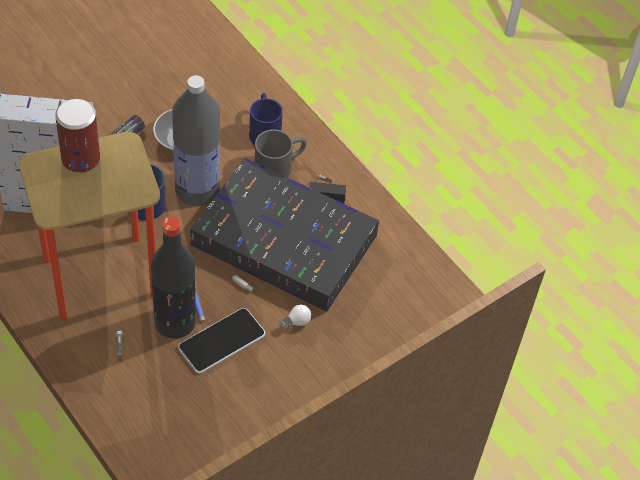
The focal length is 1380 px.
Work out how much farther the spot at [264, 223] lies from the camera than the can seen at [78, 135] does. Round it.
0.4m

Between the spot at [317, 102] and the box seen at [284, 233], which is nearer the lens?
the box seen at [284, 233]

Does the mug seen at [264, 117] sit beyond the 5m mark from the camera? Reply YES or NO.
NO

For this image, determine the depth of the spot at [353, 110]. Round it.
3.7m

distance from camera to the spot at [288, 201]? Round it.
2.7m

